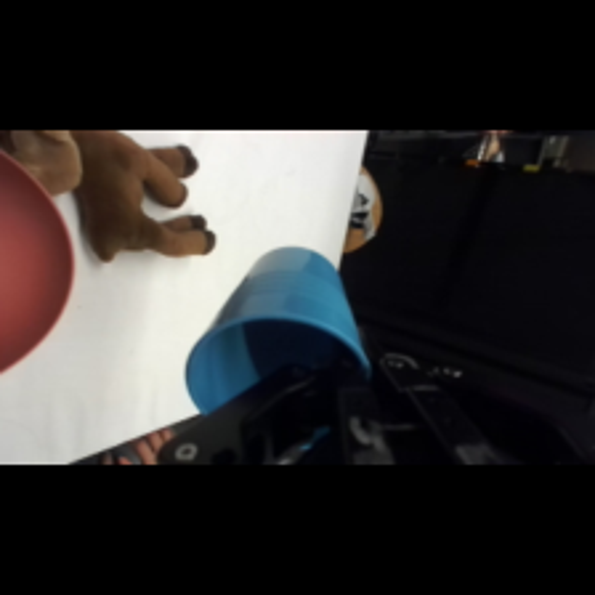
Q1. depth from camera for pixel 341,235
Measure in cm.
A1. About 68.1 cm

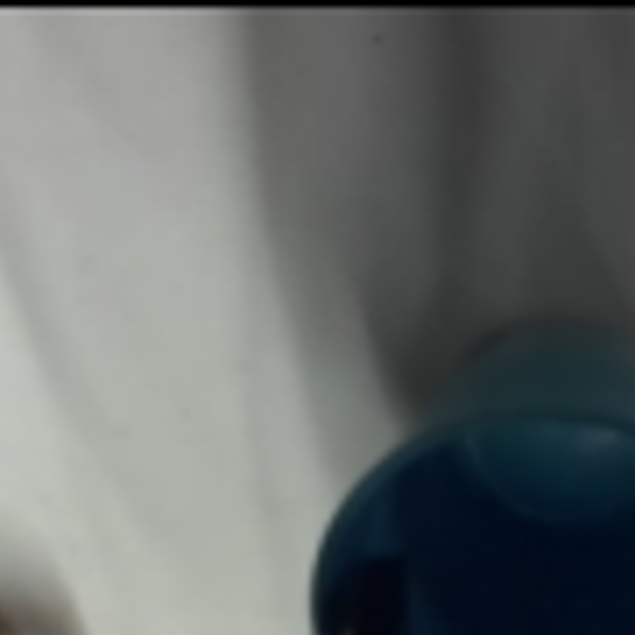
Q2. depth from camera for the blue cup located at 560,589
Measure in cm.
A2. About 17.4 cm

